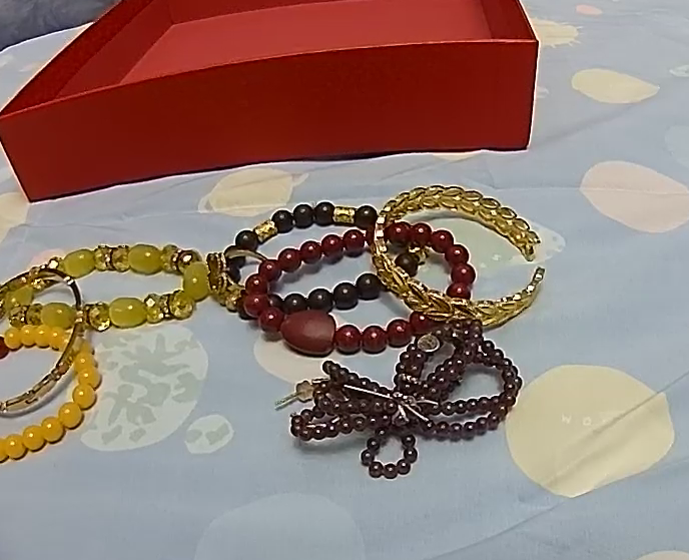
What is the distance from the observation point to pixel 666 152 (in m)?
0.247

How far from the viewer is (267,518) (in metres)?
0.146

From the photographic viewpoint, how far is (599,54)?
13.14 inches

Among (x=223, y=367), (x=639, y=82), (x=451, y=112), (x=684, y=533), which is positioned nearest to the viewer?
(x=684, y=533)

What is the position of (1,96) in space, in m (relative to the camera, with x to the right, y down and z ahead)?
(-0.273, -0.155, 0.424)

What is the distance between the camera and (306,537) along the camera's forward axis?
141 mm

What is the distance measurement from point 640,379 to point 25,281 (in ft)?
0.751

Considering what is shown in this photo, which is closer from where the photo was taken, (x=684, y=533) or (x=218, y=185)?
(x=684, y=533)

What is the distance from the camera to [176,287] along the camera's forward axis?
21.8 centimetres

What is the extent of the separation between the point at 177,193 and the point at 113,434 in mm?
118

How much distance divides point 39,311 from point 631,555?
214 mm

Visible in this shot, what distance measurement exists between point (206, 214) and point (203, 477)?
4.68 inches

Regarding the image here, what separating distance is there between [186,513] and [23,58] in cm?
50.7

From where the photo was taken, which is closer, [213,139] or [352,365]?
[352,365]

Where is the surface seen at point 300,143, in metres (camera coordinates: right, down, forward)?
(-0.019, -0.058, 0.258)

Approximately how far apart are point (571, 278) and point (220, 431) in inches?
4.72

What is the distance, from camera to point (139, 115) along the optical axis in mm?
250

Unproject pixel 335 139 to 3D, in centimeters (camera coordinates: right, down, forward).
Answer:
(-0.5, -5.9, 25.6)

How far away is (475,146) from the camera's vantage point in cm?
25.2

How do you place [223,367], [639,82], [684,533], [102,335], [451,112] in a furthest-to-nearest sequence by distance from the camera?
[639,82]
[451,112]
[102,335]
[223,367]
[684,533]

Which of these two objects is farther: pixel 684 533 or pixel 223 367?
pixel 223 367

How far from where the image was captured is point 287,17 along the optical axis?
0.419 meters

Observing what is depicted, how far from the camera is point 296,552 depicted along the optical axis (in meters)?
0.138
